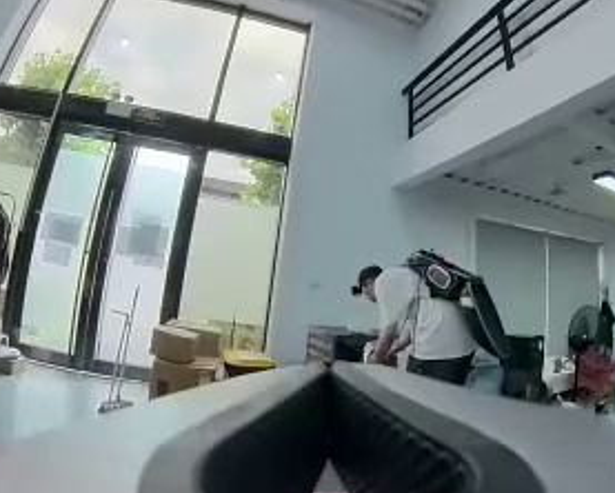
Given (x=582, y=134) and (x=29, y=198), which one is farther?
(x=29, y=198)

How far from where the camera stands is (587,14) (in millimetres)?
1554

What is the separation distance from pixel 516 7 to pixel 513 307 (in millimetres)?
3697

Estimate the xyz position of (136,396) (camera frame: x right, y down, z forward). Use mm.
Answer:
(-1491, 1348, 2716)

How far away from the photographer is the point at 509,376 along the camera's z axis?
3.400 m

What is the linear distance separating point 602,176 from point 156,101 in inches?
179.05

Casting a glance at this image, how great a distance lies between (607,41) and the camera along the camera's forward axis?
1.278 m

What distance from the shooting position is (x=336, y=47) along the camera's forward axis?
366.8 cm

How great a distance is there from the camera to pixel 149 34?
334.2 cm

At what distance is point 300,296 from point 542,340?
2.947 m

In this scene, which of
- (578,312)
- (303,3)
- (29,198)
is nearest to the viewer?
(29,198)

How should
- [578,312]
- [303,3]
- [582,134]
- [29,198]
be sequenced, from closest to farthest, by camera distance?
[582,134], [29,198], [303,3], [578,312]

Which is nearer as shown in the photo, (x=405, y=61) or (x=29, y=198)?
(x=29, y=198)

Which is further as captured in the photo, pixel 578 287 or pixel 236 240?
pixel 578 287

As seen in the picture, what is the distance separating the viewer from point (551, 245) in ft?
14.781

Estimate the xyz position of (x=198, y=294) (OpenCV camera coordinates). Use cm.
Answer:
(-108.6, 49.2, 330.0)

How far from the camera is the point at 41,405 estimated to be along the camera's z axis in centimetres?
204.2

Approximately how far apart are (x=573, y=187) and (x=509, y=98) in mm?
2394

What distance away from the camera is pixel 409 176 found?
3.344 metres

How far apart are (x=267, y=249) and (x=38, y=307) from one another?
2.438 meters

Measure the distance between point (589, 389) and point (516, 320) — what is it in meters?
1.659

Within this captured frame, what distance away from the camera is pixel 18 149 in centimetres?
288.4

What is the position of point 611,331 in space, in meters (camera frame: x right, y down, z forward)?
(4.729, 1.519, 4.140)
